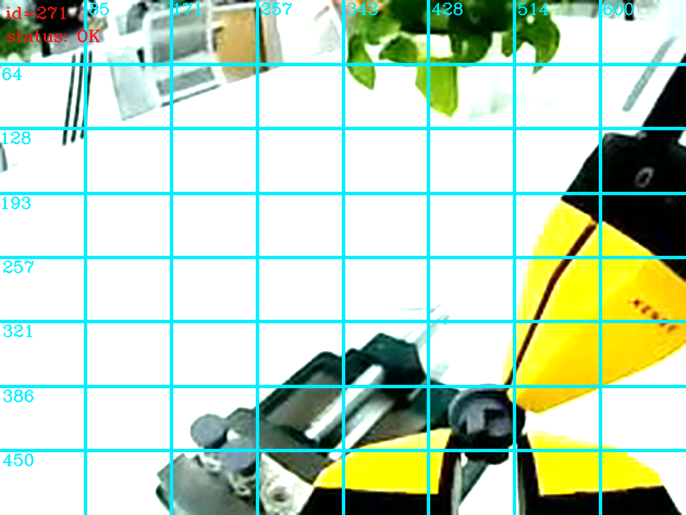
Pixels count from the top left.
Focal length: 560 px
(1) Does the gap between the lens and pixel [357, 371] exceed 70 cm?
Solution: Nope.
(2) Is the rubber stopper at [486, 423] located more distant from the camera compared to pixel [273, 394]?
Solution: Nope.
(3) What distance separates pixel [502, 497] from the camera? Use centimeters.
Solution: 25.2 cm or so.
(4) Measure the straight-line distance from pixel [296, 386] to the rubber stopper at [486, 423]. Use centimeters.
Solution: It's about 23.7 cm.
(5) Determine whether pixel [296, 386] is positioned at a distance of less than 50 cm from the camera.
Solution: Yep.
